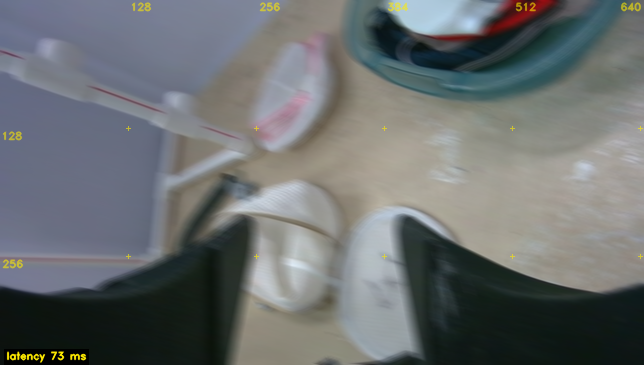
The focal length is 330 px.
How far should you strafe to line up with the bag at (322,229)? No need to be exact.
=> Roughly 5 millimetres to the left.
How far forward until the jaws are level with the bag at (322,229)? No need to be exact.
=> 123 millimetres forward.
